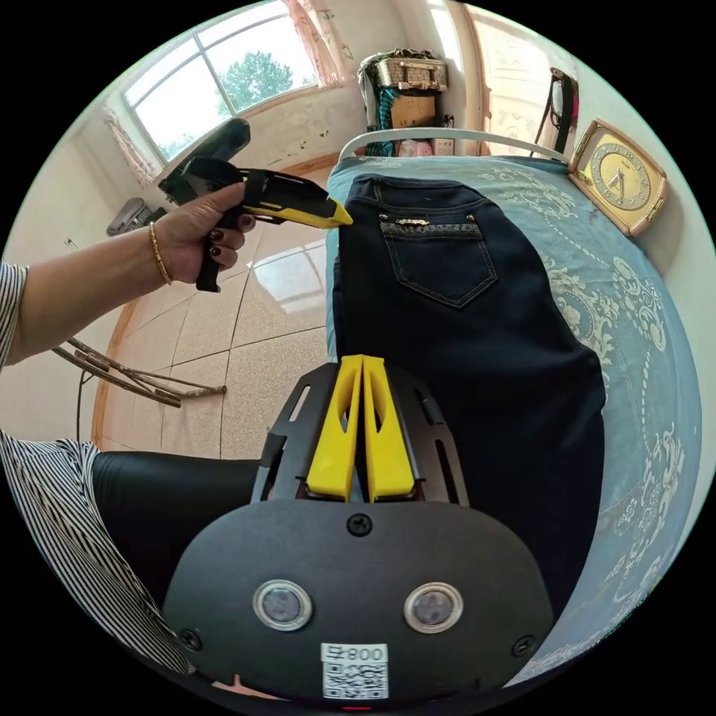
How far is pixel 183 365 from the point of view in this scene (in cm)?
145.3

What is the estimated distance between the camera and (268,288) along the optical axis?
151.8cm

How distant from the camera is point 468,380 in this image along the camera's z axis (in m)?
0.267

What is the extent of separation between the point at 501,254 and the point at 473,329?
172mm

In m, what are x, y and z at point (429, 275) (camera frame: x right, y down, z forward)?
(0.116, -0.157, 0.330)

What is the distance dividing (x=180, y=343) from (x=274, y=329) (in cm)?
115.5

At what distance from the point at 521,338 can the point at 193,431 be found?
181.7 cm

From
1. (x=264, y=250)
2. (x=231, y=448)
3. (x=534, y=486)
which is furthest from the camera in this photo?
(x=264, y=250)

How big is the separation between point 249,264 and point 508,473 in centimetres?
226.6

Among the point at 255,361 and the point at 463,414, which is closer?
the point at 463,414

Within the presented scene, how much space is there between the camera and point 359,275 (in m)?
0.340

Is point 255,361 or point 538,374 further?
point 255,361

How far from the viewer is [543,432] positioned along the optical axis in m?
0.220

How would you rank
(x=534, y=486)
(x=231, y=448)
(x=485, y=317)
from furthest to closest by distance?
(x=231, y=448) > (x=485, y=317) > (x=534, y=486)

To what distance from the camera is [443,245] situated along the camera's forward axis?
0.342 meters

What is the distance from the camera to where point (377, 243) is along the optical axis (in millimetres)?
355

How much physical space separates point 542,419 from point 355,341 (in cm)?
30.3

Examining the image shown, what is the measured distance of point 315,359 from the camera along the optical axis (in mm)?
1192

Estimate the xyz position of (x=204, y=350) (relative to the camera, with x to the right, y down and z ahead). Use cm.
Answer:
(-128.3, -13.4, 143.7)

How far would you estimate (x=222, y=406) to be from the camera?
1219 millimetres

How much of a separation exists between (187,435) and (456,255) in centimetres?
185.0

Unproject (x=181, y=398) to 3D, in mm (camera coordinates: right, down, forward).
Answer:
(-1467, 255, 1329)

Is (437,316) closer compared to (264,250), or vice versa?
(437,316)
